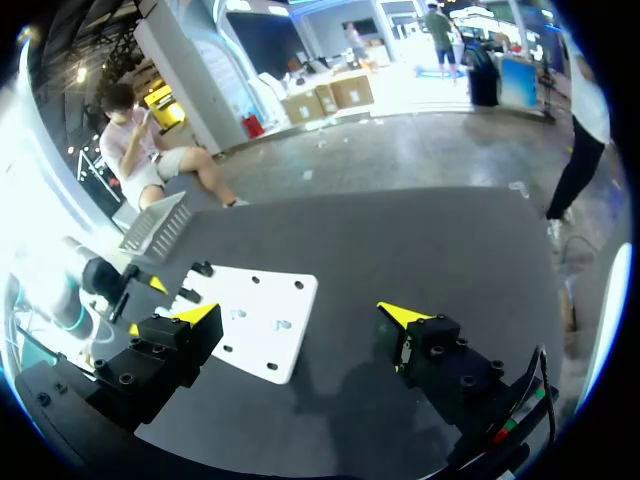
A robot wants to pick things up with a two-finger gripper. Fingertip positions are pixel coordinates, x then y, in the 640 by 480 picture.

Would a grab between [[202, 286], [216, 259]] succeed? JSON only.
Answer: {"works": true}

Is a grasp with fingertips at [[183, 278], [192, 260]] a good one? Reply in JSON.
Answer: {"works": false, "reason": "misses"}

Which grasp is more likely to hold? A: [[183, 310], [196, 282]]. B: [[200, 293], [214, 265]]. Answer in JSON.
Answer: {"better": "A", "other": "finger_hits_object"}

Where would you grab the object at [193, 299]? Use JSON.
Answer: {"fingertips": [[189, 306], [198, 287]]}

